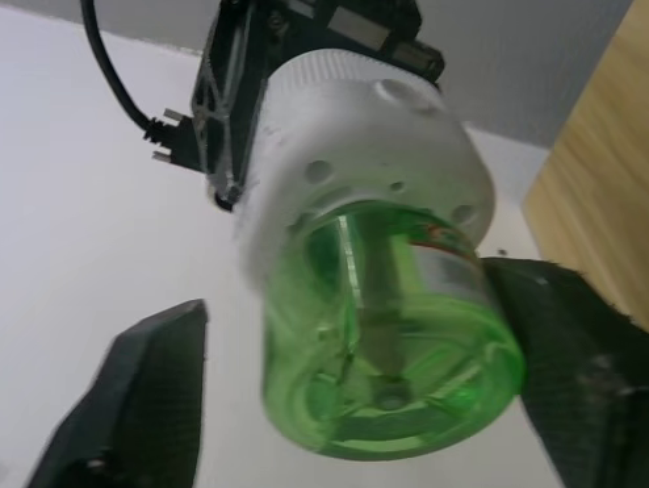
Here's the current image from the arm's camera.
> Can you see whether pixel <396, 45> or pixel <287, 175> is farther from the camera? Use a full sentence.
Measured from the camera, the farther of pixel <396, 45> and pixel <287, 175> is pixel <396, 45>.
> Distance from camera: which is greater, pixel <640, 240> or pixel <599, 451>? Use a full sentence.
Of pixel <640, 240> and pixel <599, 451>, the camera is farther from pixel <640, 240>.
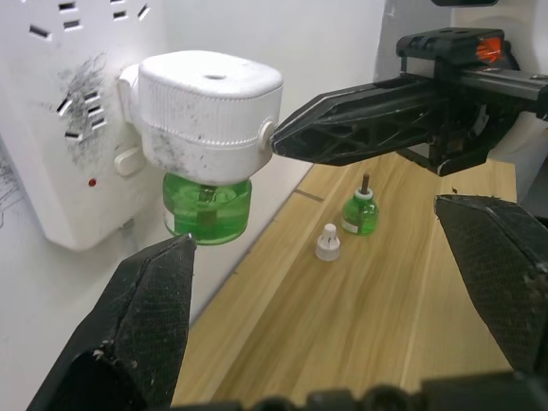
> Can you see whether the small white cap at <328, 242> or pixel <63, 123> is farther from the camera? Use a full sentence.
Measured from the camera, the farther of the small white cap at <328, 242> and pixel <63, 123> is the small white cap at <328, 242>.
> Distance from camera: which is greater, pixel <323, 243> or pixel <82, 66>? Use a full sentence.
Of pixel <323, 243> and pixel <82, 66>, the camera is farther from pixel <323, 243>.
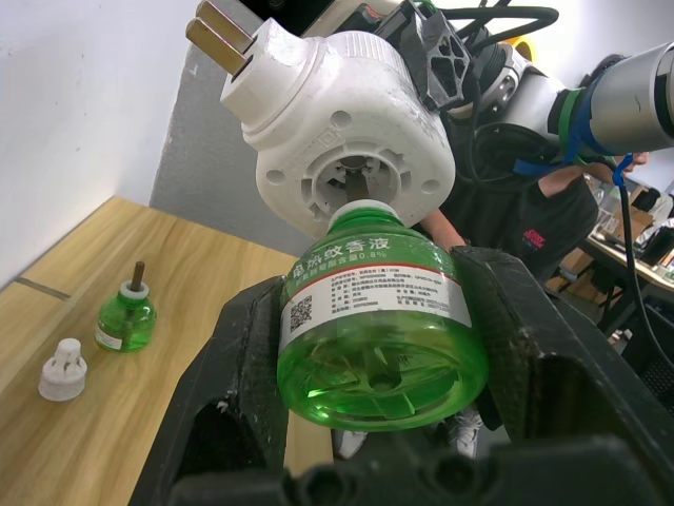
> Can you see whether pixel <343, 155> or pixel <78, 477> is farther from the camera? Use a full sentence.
Measured from the camera, the farther of pixel <343, 155> and pixel <78, 477> is pixel <78, 477>.
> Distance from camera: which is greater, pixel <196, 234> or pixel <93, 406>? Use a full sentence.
Of pixel <196, 234> and pixel <93, 406>, the camera is farther from pixel <196, 234>.
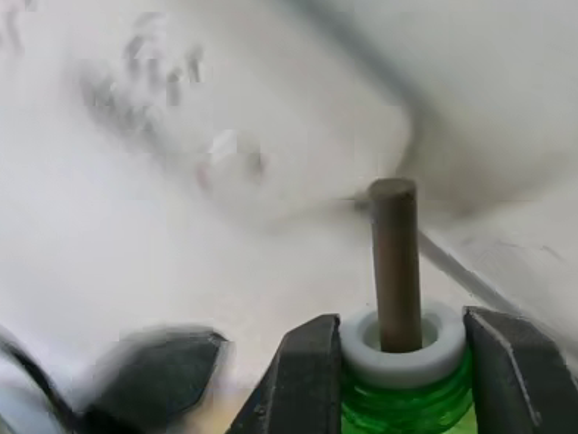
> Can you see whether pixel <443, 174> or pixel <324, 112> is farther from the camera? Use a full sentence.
Measured from the camera, the farther of pixel <443, 174> and pixel <324, 112> is pixel <443, 174>.
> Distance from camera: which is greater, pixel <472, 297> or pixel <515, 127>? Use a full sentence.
Of pixel <472, 297> and pixel <515, 127>, the camera is farther from pixel <472, 297>.
